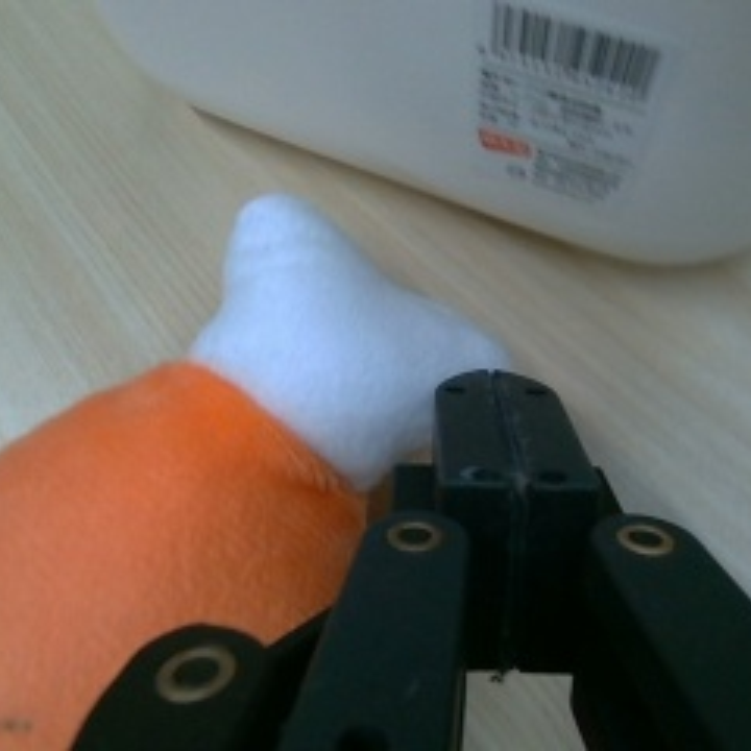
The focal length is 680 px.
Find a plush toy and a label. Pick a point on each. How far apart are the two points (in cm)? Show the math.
Plush toy: pixel (161, 517), depth ~ 8.4 cm
Label: pixel (567, 73), depth ~ 10.1 cm
Difference in the image plane ~ 8.3 cm
Depth difference = 10.1 - 8.4 = 1.7 cm
Distance = sqrt(difference in the image plane**2 + depth difference**2) = sqrt(8.3**2 + 1.7**2) = 8.5 cm
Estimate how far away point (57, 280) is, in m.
0.16
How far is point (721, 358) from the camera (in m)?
0.14
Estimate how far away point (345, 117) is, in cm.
13.6
